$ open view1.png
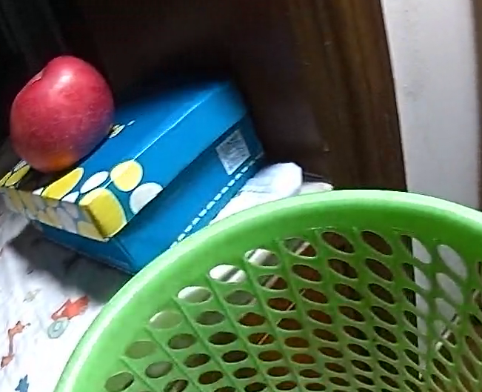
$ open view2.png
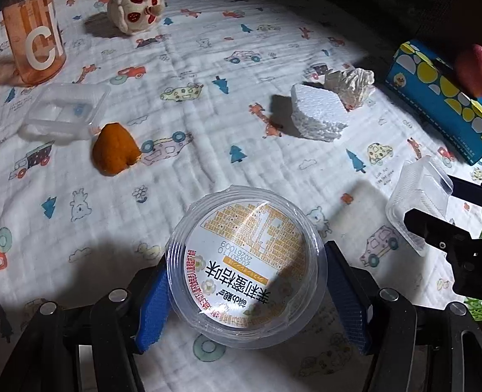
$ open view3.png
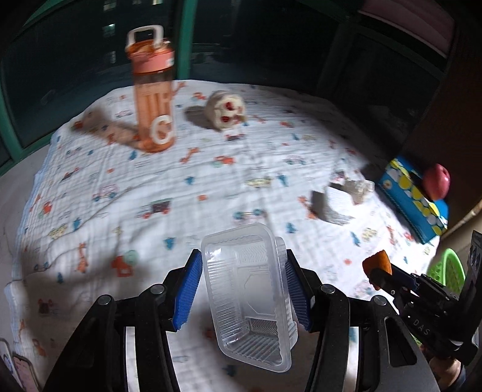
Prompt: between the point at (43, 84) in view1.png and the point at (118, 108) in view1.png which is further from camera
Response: the point at (118, 108) in view1.png

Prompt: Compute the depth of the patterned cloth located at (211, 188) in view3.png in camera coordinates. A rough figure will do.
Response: 12 in

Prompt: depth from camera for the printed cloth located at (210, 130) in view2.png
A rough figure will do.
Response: 9 in

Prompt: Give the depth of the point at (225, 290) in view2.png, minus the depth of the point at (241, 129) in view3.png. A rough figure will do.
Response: -13 in

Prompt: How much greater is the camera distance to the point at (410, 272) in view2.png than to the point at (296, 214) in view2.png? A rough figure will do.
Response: 3 in

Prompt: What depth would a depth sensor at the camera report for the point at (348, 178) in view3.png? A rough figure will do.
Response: 15 in

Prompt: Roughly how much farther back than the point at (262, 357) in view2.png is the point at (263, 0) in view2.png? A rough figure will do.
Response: 12 in

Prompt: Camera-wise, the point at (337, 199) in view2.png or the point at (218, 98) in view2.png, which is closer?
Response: the point at (337, 199) in view2.png

